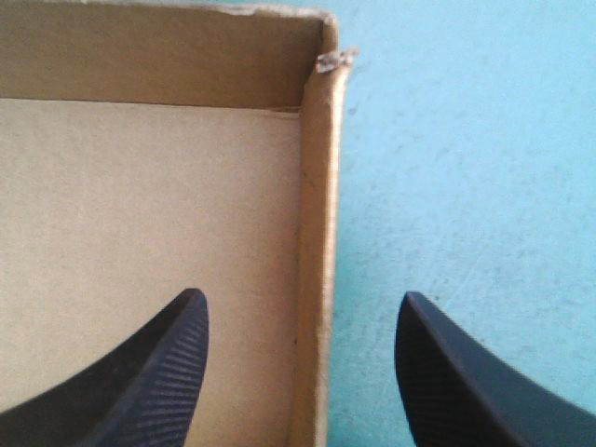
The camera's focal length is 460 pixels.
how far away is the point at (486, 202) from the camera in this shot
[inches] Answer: 9.2 in
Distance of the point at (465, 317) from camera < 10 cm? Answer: no
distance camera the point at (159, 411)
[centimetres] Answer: 8.6 cm
